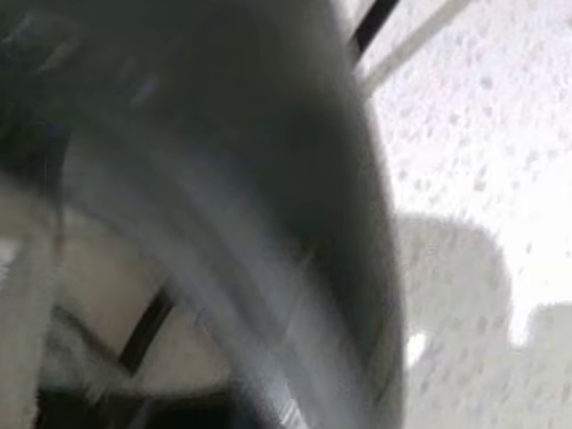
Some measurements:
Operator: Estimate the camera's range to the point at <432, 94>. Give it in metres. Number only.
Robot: 0.33
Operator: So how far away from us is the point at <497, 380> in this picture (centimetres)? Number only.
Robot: 28
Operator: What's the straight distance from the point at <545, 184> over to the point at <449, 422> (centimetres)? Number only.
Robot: 9
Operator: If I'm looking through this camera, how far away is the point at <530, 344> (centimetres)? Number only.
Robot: 28
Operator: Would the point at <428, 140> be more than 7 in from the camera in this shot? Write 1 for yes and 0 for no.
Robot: 1
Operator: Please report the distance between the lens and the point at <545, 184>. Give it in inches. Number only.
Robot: 12
